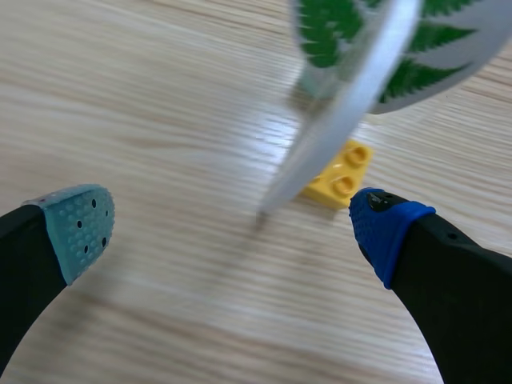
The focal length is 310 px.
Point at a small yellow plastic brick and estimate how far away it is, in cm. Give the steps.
Position in the image: (340, 177)
Opposite edges: (320, 203), (370, 148)
Apparent span = sqrt((370 - 320)^2 + (203 - 148)^2) = 74 px
Real span ≈ 3.8 cm
Depth = focal length * real span / apparent span = 310 * 3.8 / 74 = 15.9 cm
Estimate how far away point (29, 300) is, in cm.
8.5
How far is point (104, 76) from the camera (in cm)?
17.4
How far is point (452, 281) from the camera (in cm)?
7.1
